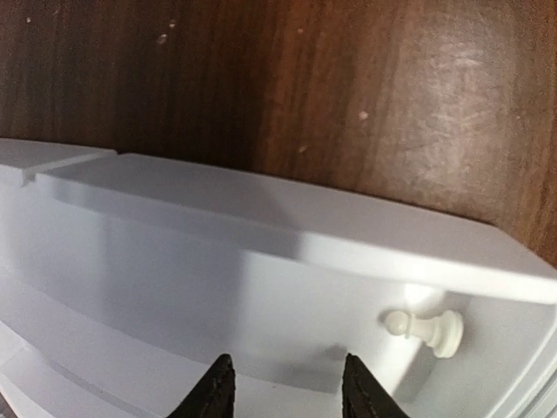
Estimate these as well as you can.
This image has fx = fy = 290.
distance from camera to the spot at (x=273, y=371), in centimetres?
It's 10.5 centimetres away.

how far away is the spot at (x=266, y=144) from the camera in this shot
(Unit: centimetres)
I'd say 8.4 centimetres.

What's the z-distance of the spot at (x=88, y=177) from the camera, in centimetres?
Maybe 5.3 centimetres.

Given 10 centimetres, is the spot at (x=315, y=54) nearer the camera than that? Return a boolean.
true

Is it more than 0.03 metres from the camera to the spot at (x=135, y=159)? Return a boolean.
true

